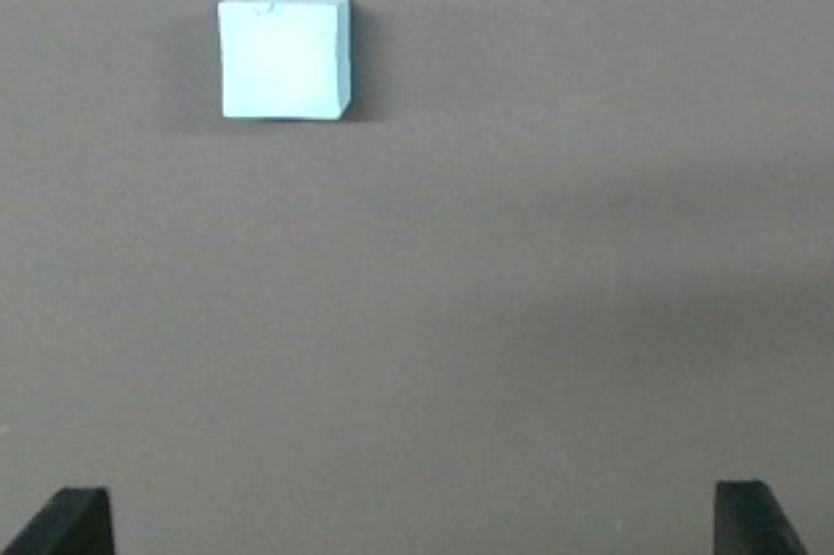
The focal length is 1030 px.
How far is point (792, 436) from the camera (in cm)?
64.5
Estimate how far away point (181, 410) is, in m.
0.63
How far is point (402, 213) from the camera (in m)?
0.61
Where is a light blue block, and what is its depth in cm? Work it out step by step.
Pixel: (282, 43)
Opposite edges: (221, 57), (349, 57)
Span in pixels = 349 - 221 = 128 px
Actual span: about 6.4 cm
Distance from the camera = focal length * actual span / span in pixels = 1030 * 6.4 / 128 = 51.5 cm
